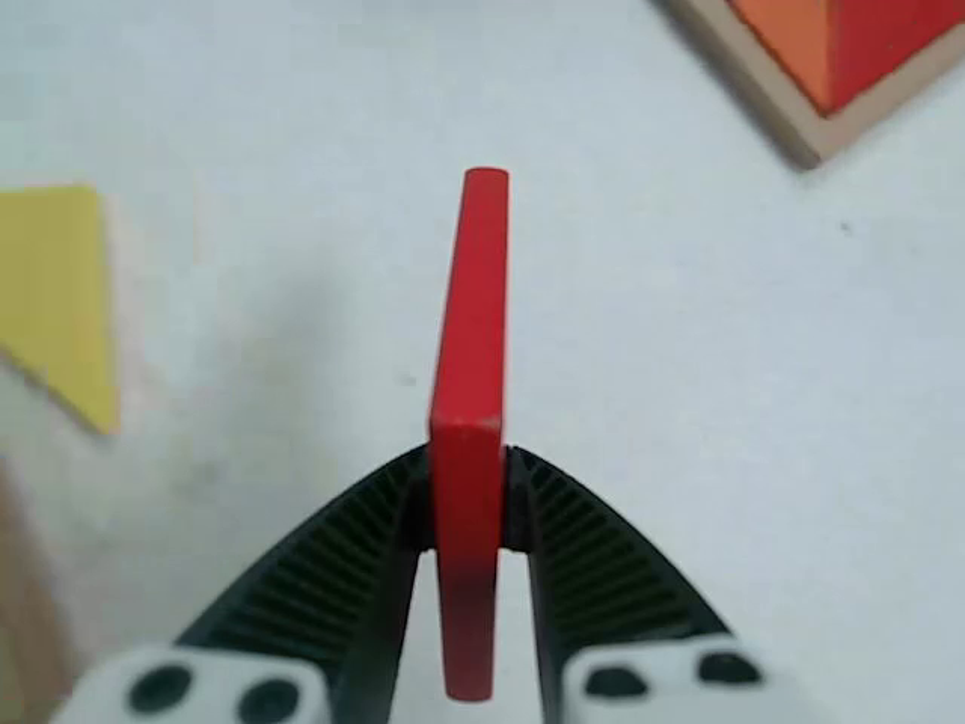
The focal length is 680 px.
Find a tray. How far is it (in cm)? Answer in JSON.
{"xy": [783, 130], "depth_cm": 20.8}
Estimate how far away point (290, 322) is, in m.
0.191
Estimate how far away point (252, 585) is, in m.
0.090
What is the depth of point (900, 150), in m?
0.213
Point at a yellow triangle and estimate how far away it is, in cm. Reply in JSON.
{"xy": [62, 296], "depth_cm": 18.1}
